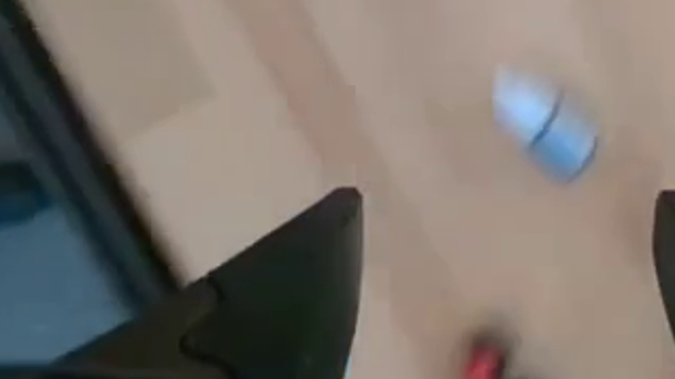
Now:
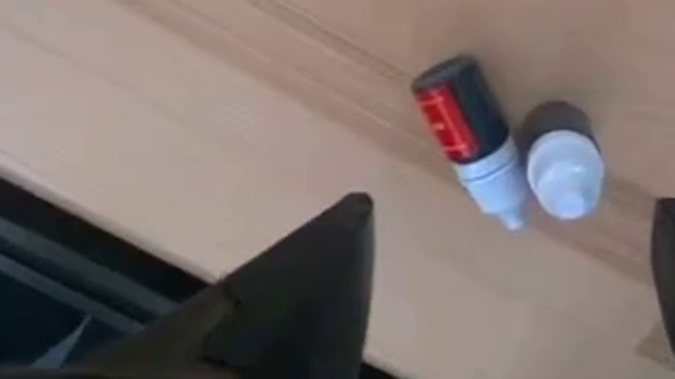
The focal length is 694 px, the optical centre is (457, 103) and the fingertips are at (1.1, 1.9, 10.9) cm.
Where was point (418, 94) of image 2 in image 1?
[472, 343]
